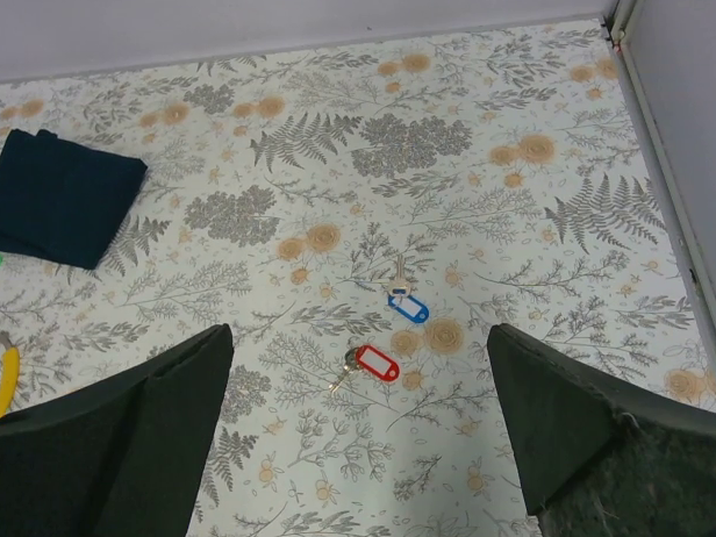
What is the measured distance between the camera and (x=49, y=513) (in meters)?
0.065

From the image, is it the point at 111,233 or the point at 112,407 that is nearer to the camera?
the point at 112,407

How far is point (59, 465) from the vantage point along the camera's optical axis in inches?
2.57

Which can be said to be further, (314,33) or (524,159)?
(314,33)

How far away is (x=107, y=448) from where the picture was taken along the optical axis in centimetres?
7.7

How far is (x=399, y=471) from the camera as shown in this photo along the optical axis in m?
0.416

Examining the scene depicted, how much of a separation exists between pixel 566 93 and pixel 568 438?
1.976ft

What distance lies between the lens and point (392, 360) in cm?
46.1

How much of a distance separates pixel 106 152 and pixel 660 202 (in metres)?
0.688

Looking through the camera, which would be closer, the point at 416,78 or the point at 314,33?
the point at 416,78

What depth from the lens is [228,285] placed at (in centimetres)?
53.0

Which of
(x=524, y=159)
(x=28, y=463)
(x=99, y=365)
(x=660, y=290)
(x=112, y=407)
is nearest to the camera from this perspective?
(x=28, y=463)

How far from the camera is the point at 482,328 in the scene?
46.4 cm

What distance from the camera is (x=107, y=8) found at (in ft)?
2.211

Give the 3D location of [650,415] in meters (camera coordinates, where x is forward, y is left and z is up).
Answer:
(0.073, -0.048, -0.024)

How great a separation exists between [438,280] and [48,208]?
507 millimetres

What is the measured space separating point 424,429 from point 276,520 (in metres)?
0.160

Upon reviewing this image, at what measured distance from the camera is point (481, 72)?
622 mm

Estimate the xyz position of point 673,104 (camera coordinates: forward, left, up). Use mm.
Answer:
(533, -376, 196)

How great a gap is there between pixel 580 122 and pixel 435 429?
0.414 m

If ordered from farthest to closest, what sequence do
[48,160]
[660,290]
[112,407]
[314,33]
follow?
[314,33], [48,160], [660,290], [112,407]

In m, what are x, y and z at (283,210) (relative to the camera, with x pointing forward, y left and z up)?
(0.567, 0.093, 0.071)
